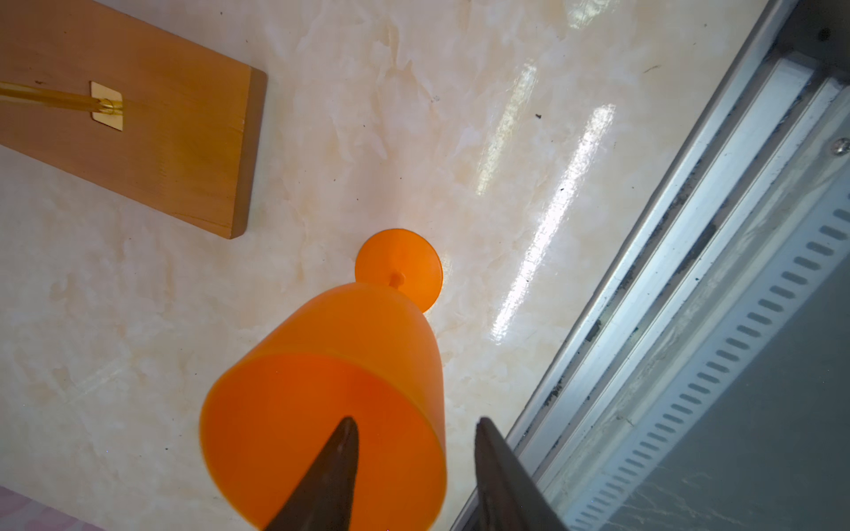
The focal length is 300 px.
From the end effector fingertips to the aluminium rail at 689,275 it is 24.8 centimeters.
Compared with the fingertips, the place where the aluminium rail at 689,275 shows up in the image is higher.
